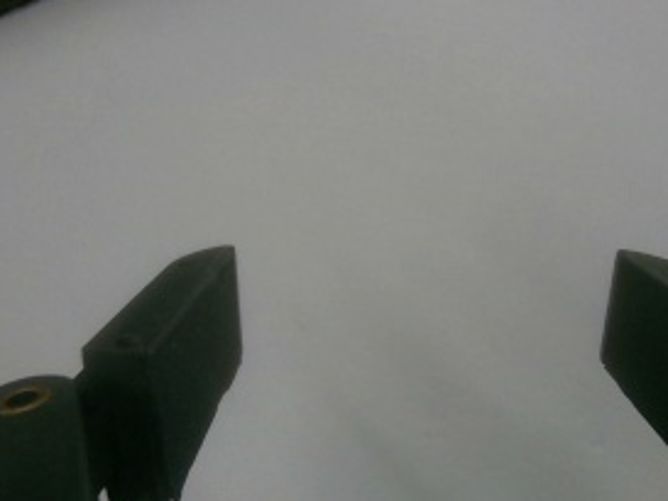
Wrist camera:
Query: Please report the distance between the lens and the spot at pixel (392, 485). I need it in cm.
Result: 17.1
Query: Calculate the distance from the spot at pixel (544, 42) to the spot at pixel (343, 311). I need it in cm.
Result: 20.2
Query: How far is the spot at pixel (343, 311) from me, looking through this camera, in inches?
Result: 8.2
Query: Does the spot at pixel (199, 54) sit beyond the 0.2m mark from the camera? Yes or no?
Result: yes
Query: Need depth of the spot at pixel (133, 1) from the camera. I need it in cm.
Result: 35.1
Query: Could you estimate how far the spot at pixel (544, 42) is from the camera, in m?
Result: 0.293
